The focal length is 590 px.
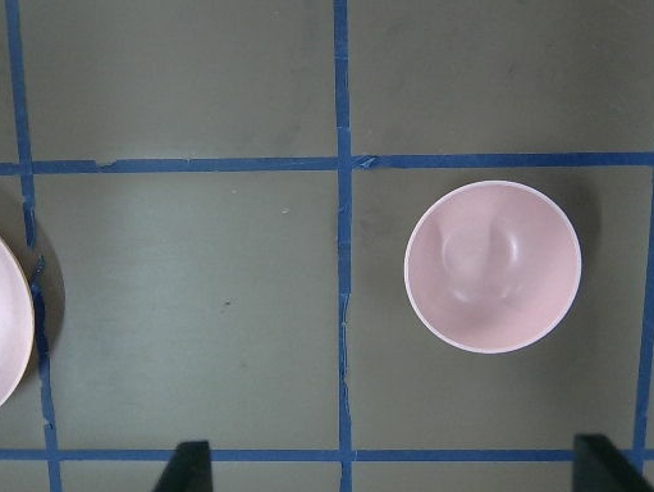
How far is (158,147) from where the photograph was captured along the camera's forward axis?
0.447 meters

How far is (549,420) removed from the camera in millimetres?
471

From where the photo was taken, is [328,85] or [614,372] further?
[614,372]

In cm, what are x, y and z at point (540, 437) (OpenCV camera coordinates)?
(17.1, 15.3, 47.4)

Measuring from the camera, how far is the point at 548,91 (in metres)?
0.425

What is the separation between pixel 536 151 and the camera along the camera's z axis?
0.434 meters

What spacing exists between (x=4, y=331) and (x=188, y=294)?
0.487 feet

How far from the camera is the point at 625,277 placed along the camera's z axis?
44.7cm

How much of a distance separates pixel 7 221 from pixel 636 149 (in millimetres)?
477

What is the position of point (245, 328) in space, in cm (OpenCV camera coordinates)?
(-6.4, 6.5, 46.9)

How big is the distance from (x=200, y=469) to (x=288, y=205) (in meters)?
0.325

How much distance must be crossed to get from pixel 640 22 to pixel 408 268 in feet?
0.791

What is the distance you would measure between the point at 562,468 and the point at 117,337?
0.372m

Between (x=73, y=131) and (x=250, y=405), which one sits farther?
(x=250, y=405)

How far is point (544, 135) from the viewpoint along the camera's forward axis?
16.99 inches

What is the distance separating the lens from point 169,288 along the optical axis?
466 millimetres

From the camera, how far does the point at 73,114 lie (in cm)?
44.6

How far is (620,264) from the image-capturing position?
446 mm

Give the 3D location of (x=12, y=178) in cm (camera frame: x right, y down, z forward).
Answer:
(-23.9, -5.1, 45.7)

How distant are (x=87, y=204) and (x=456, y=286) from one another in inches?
11.30

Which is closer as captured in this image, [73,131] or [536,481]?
[73,131]
